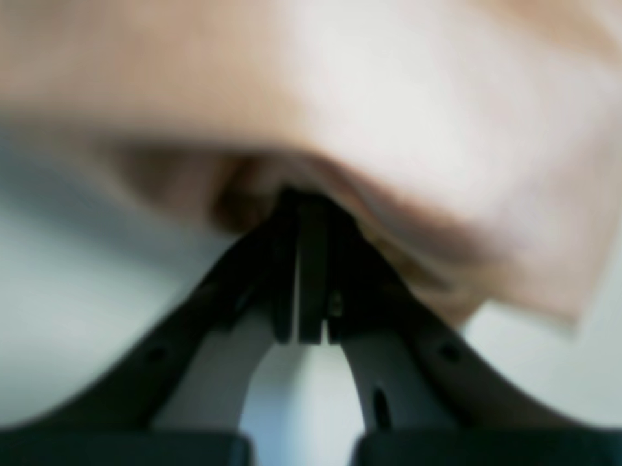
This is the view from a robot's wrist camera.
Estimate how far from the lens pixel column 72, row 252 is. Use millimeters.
92 mm.
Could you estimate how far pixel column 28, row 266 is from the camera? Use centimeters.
9.0 cm.
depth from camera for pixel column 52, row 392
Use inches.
3.7 in.
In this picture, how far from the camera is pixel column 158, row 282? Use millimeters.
97 mm.
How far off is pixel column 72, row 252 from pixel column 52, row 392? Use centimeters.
3.9 cm.
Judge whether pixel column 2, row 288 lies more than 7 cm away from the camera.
Yep.
